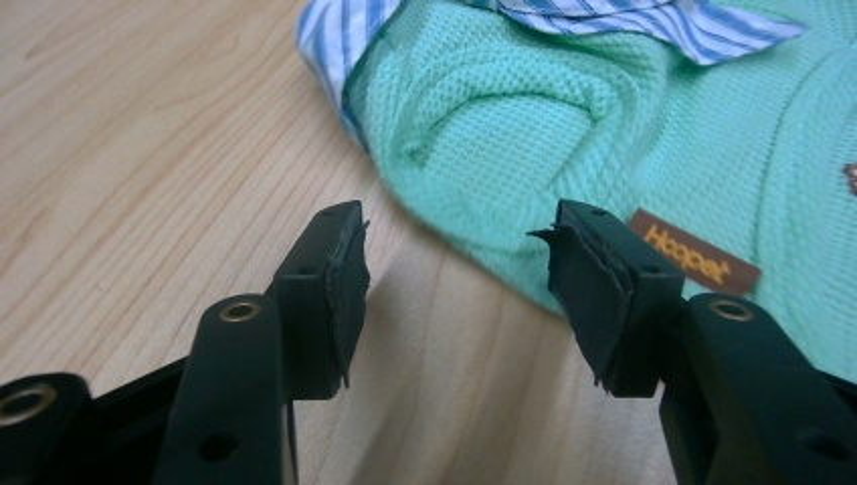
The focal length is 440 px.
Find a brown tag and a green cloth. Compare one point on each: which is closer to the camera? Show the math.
Brown tag: at (726, 275), depth ≈ 10.5 cm
Green cloth: at (516, 118), depth ≈ 12.9 cm
Depths: 10.5 < 12.9
Closer: brown tag
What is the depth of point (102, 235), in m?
0.122
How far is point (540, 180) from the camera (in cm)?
11.2
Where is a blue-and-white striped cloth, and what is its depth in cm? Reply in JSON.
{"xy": [716, 33], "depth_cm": 14.1}
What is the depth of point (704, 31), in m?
0.141
